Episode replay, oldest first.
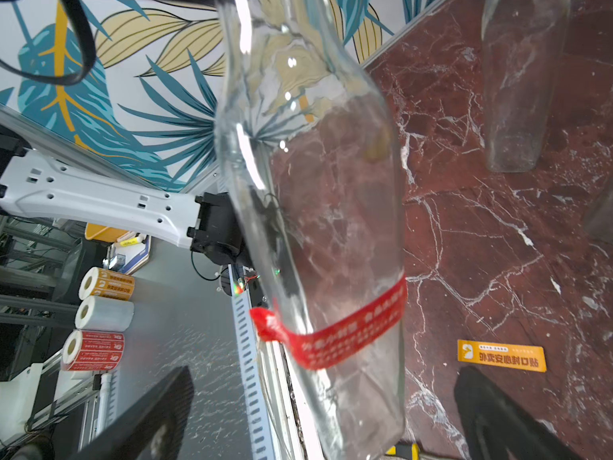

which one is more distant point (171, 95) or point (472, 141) point (171, 95)
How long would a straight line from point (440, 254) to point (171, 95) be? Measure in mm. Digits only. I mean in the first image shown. 579
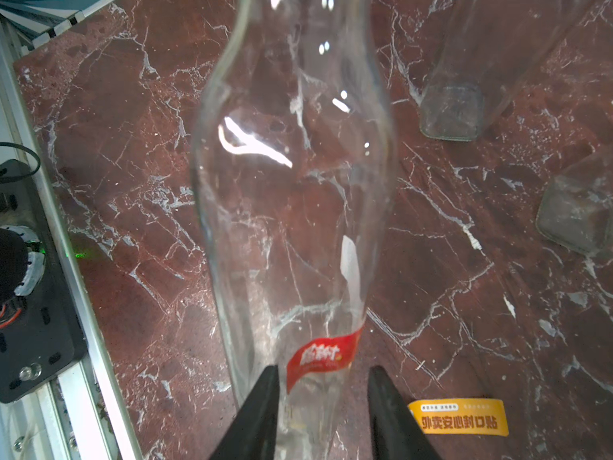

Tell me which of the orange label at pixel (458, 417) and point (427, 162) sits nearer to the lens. orange label at pixel (458, 417)
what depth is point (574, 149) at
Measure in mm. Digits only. 211
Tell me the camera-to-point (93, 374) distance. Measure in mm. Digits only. 239
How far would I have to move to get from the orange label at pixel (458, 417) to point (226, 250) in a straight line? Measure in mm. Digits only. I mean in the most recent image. 215
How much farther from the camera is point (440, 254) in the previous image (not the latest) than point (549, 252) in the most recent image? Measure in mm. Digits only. 139
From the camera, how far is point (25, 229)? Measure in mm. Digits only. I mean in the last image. 255
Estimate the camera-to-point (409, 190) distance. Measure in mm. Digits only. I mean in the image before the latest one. 391
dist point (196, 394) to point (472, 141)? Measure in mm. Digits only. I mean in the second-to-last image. 581
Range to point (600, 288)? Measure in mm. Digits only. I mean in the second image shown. 190
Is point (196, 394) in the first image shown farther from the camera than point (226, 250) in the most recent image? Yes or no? Yes
